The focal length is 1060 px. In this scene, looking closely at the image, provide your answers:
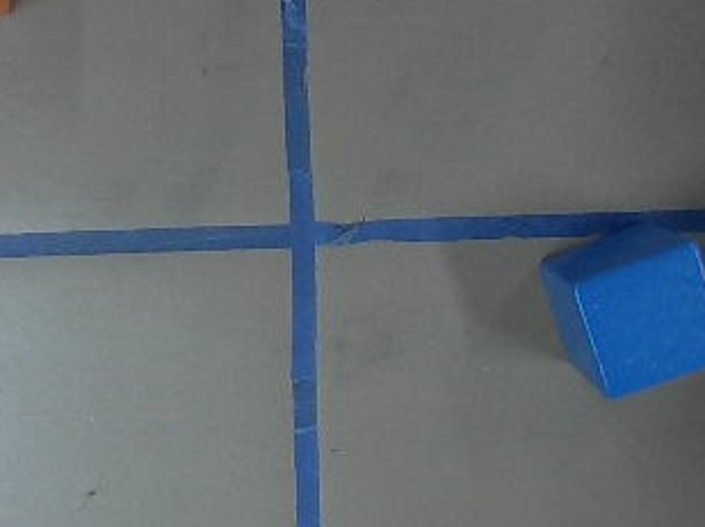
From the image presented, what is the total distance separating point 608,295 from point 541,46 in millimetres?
107

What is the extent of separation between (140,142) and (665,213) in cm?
22.0

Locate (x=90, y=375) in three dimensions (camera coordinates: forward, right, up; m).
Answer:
(0.443, -0.111, -0.048)

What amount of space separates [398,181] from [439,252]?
3.5 cm

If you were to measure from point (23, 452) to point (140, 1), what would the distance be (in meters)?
0.196

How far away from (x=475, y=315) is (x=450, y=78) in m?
0.100

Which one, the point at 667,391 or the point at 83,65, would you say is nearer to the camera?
the point at 83,65

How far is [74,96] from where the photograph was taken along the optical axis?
423mm

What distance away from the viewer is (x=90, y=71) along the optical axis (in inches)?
16.59

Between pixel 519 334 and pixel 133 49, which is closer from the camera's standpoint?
pixel 133 49

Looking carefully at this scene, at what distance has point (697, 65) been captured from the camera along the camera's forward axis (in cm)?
44.4

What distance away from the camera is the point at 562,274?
422 mm

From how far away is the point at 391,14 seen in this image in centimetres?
42.9

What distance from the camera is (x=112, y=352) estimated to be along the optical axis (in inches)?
17.41

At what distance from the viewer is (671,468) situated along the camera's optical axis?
47.5 cm

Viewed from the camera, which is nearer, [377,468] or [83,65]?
[83,65]

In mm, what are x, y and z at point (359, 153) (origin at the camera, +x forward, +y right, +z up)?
(438, 3, 45)

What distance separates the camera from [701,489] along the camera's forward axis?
0.478 metres

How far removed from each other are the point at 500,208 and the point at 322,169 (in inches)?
2.99

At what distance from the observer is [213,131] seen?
430 mm

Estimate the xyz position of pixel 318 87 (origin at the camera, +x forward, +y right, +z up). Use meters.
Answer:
(0.431, -0.014, 0.071)
